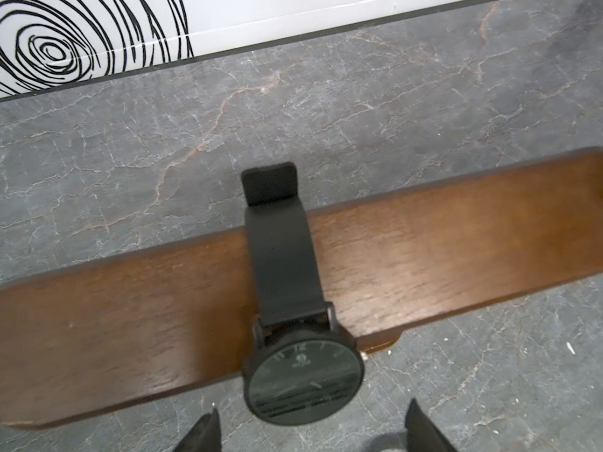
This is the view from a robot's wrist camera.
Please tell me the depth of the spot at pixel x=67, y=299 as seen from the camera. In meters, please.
It's roughly 0.101 meters from the lens.
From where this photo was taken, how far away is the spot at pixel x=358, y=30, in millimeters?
It's roughly 399 millimeters from the lens.
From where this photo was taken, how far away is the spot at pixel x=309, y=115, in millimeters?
342 millimeters or so.
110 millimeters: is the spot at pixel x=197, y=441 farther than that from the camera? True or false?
False
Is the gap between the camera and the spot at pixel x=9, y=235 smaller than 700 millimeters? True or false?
True
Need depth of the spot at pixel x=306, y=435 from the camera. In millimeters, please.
Its depth is about 214 millimeters.
